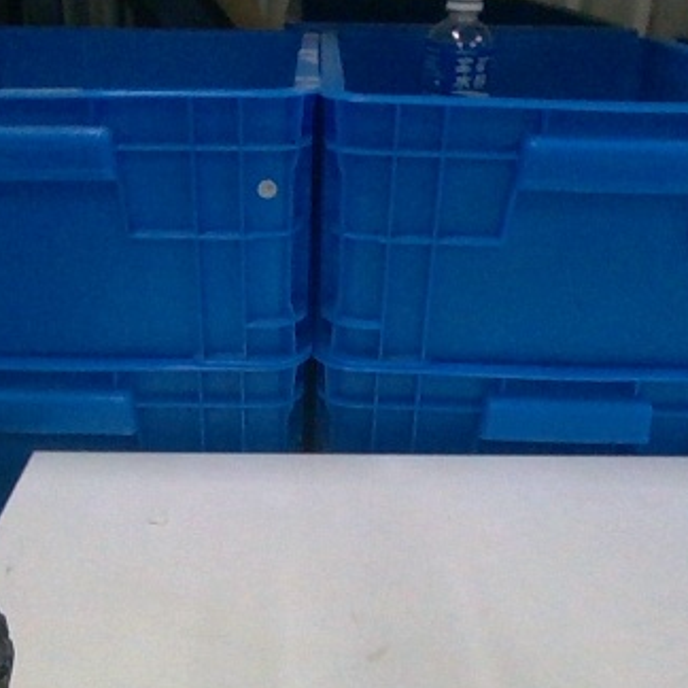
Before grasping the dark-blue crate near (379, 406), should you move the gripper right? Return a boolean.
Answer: True
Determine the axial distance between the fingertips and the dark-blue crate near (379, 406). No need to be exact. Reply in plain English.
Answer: The dark-blue crate near (379, 406) is 41 cm ahead.
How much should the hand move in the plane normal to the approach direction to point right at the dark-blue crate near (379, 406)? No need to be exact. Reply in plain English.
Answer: It's 4 cm right and 19 cm down.
